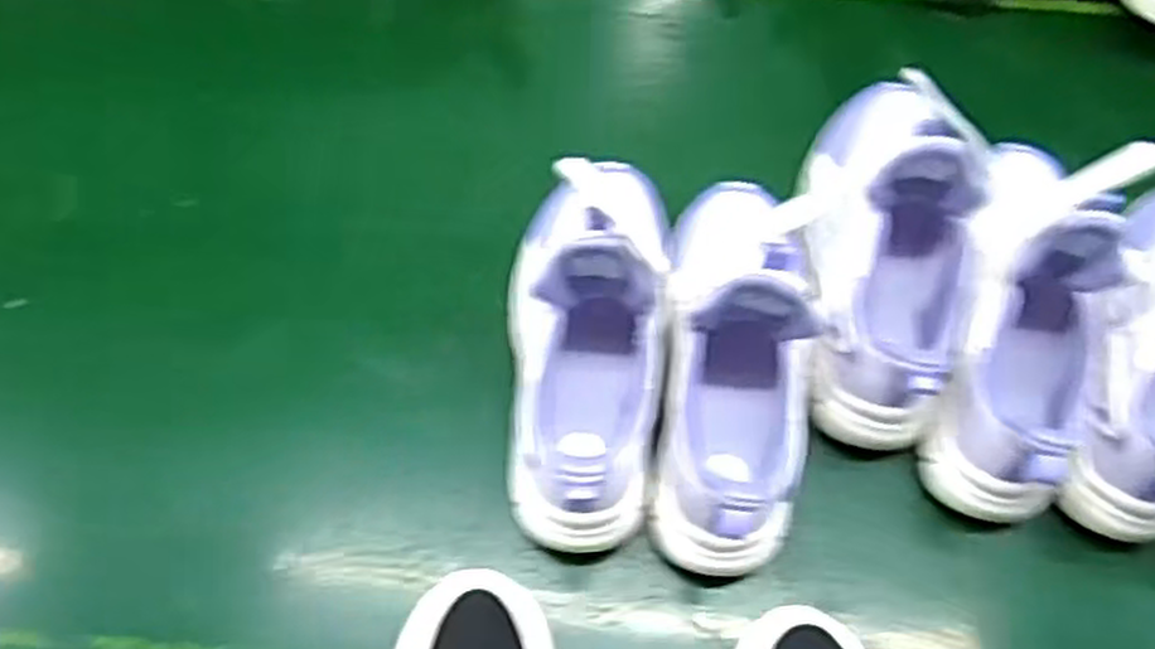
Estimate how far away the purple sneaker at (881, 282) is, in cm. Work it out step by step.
Edge pixels: (913, 71), (843, 446)
Real size across the line of sight: about 23.1 cm
Size in pixels = sqrt((913 - 843)^2 + (446 - 71)^2) = 381 px
Focal length: about 1010 px
Distance = focal length * real size / size in pixels = 1010 * 23.1 / 381 = 61.2 cm
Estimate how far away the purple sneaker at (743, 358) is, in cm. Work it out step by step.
Edge pixels: (753, 183), (721, 581)
Real size across the line of sight: about 23.4 cm
Size in pixels = sqrt((753 - 721)^2 + (581 - 183)^2) = 399 px
Distance = focal length * real size / size in pixels = 1010 * 23.4 / 399 = 59.2 cm
